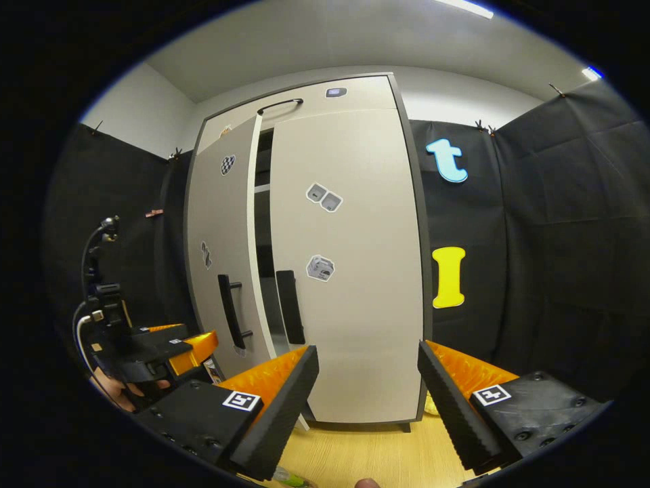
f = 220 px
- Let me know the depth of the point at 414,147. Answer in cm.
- Approx. 33.1cm
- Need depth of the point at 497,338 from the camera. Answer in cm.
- Approx. 79.6cm
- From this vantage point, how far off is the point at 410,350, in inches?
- Approx. 12.7in
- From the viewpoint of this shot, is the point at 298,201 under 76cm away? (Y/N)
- Y
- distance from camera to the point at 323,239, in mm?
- Approx. 355mm
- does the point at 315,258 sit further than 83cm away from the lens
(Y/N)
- N
